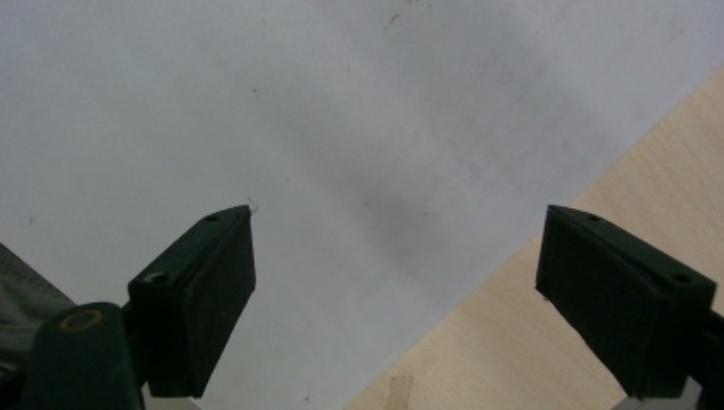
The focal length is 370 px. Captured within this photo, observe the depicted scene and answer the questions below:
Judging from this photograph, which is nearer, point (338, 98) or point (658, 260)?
point (658, 260)

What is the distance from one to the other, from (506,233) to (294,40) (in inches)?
5.11

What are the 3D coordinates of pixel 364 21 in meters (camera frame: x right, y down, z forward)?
(0.001, -0.079, 0.160)

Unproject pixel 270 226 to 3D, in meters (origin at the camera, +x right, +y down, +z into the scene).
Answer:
(-0.043, 0.010, 0.174)

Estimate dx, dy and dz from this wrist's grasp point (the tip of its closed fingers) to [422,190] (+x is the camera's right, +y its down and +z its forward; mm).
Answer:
(19, -13, 59)

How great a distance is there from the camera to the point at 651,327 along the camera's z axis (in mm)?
64

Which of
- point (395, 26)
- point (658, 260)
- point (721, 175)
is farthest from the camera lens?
point (721, 175)

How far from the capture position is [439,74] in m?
0.163

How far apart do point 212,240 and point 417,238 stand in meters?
0.112

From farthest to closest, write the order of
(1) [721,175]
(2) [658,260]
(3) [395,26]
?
(1) [721,175], (3) [395,26], (2) [658,260]

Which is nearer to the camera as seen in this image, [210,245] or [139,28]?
[210,245]

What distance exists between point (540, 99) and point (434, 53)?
0.052 m

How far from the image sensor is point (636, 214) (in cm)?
19.2

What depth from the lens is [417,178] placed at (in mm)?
170

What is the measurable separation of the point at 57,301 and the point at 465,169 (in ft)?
0.686

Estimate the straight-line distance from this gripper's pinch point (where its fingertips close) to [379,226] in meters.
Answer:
0.062

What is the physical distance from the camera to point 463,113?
0.166 metres

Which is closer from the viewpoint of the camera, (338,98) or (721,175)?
(338,98)

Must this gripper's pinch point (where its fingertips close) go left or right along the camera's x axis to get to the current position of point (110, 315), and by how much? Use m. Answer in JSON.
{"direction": "left", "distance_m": 0.053}

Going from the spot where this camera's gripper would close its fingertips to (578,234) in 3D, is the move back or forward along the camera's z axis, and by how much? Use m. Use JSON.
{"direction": "back", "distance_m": 0.029}

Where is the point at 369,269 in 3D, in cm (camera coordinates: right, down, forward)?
(0.4, 3.1, 17.7)

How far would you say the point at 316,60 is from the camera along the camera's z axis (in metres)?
0.163

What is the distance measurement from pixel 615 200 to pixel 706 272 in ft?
0.212

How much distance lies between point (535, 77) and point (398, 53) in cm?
6.1

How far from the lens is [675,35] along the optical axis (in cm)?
16.0

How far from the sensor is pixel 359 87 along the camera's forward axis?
0.164 meters

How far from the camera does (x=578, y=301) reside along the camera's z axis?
0.277 ft
